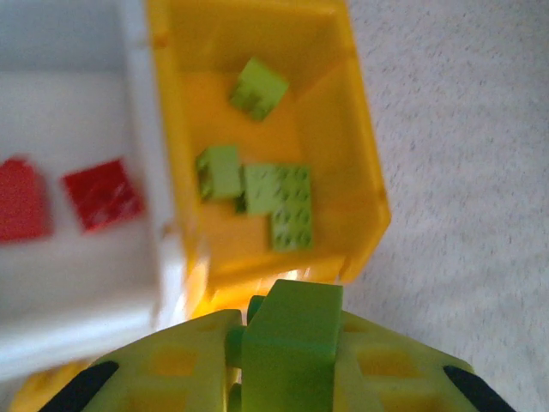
estimated depth of the spot at (487, 87) (mm): 364
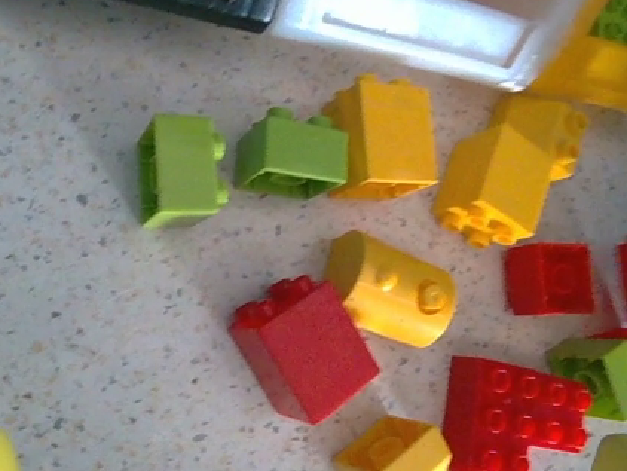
estimated depth of the spot at (247, 183) (mm): 220
